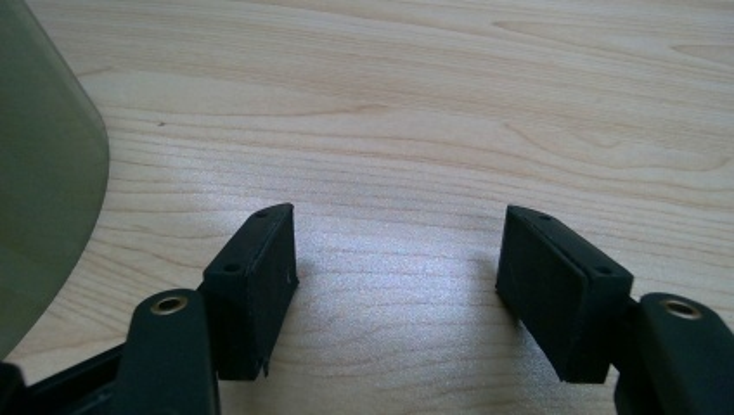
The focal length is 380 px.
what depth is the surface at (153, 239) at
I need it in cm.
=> 11.7
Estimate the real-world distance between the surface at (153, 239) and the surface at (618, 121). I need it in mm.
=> 169
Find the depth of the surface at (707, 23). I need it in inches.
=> 6.7
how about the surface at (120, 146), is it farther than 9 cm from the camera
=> yes
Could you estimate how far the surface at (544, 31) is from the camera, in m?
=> 0.167
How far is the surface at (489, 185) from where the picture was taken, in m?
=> 0.127
